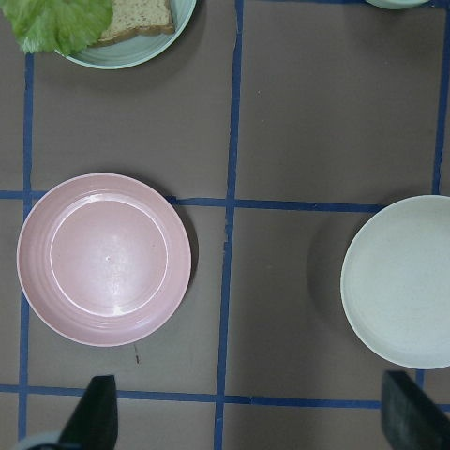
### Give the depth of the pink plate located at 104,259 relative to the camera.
0.524 meters

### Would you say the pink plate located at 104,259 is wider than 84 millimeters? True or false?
true

